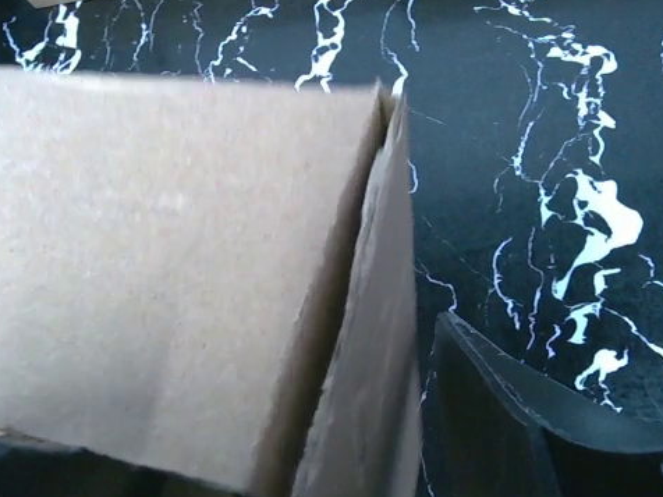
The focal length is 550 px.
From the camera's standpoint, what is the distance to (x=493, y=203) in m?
0.24

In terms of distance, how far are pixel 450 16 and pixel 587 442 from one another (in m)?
0.27

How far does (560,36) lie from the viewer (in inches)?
10.15

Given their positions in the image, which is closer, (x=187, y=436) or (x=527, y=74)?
(x=187, y=436)

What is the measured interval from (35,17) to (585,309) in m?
0.41

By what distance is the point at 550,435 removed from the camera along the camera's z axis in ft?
0.22

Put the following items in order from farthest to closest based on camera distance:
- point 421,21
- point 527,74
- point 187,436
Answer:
point 421,21 → point 527,74 → point 187,436

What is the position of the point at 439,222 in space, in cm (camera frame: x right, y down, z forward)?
(5.0, -1.2, 25.1)

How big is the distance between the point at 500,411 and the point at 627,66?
0.728ft

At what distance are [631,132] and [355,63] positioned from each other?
0.464ft

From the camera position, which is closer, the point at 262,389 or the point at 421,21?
the point at 262,389

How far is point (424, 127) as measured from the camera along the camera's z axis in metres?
0.27

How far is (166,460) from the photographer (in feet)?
0.22

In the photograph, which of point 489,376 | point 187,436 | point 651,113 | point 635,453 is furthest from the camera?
point 651,113

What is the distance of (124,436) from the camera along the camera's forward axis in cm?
6.8

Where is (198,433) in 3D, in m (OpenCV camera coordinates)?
(-0.016, 0.022, 0.066)

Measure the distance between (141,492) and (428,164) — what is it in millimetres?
219

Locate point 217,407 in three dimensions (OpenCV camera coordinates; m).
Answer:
(-0.014, 0.019, 0.067)

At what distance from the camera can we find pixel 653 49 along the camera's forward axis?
0.790 feet

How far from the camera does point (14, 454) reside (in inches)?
1.73

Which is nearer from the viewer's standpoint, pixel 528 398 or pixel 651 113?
pixel 528 398

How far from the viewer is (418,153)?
26.5cm
